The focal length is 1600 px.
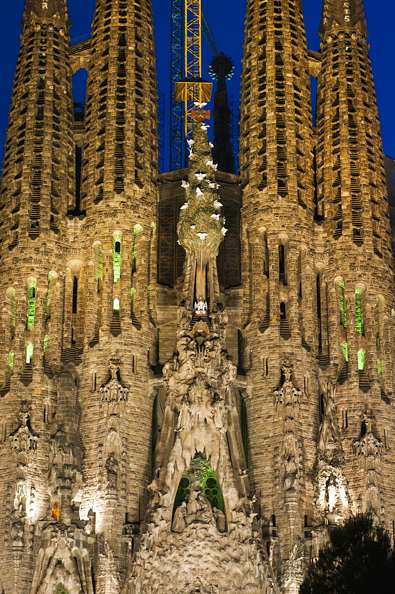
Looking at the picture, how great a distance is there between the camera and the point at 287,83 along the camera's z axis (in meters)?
71.6

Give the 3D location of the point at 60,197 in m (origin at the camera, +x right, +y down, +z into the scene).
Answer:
(-5.90, -4.30, 69.25)

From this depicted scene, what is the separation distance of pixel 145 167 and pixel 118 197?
2169mm

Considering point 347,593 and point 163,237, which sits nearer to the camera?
point 347,593

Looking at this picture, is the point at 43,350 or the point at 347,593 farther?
the point at 43,350

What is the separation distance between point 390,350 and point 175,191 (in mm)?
12345

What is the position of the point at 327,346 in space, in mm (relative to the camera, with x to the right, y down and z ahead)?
(5505, 2074, 67875)

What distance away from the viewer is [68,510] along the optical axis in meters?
61.7

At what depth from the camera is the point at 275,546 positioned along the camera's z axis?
62.8 m

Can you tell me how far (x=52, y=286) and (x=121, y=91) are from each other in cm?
956

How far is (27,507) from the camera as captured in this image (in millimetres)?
63344

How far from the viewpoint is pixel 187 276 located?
66.7 meters

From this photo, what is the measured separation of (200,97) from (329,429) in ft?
62.5

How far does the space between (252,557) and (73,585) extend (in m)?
6.87

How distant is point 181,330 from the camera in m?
64.9

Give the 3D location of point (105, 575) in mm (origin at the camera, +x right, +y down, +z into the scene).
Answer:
(-3562, 10767, 62062)

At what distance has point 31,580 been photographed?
204 feet

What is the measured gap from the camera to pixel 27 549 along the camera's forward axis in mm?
62375

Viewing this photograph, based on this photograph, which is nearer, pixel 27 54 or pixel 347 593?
pixel 347 593

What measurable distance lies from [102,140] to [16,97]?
4.67 m

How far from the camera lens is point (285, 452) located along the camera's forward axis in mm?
64375
